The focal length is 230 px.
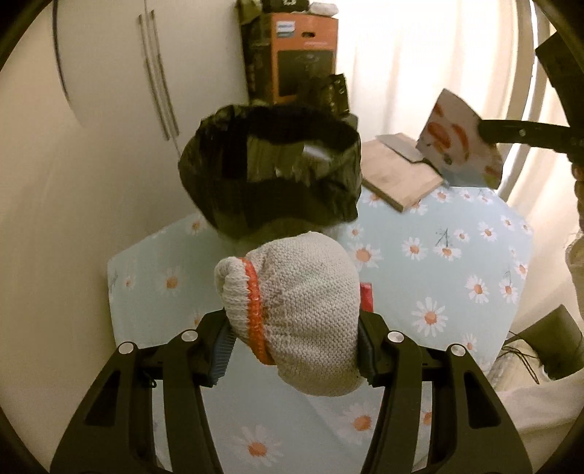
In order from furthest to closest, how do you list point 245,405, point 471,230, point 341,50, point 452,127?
point 341,50
point 471,230
point 245,405
point 452,127

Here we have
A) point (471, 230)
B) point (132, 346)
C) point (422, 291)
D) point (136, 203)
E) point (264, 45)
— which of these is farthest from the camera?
point (136, 203)

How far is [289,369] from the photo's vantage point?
8.4 cm

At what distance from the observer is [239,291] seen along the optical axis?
8.4 cm

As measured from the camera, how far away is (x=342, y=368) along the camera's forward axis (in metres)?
0.079

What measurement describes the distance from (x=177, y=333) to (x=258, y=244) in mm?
187

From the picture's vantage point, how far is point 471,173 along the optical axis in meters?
0.137

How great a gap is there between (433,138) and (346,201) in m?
0.114

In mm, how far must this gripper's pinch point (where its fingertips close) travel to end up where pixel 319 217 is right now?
132

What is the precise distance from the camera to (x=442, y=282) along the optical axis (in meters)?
0.317

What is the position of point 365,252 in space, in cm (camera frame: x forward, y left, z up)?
(36.8, -12.6, -2.6)

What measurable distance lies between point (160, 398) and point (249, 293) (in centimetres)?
29.2

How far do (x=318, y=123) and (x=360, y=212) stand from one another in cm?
19.2

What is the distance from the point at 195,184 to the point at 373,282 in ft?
0.934

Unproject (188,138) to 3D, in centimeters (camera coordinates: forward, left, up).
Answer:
(112.3, 59.5, 57.1)

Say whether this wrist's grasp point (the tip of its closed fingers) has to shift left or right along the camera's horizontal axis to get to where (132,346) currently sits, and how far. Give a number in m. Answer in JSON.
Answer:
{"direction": "left", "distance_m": 0.060}

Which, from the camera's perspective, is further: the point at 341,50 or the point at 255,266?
the point at 341,50

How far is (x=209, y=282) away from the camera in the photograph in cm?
34.2

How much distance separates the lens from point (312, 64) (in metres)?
0.950

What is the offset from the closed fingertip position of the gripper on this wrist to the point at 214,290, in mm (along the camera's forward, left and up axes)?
(200, 120, -48)

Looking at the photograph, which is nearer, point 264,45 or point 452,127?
point 452,127

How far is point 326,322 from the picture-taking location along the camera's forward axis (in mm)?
82

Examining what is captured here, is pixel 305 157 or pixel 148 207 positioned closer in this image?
pixel 305 157

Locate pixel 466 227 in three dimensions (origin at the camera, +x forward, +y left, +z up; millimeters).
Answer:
(395, -395, 21)

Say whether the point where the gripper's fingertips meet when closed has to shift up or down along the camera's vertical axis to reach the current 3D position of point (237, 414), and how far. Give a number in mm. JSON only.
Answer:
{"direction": "down", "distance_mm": 187}

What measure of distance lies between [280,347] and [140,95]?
1.292m

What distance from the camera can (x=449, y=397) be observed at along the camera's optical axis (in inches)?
1.73
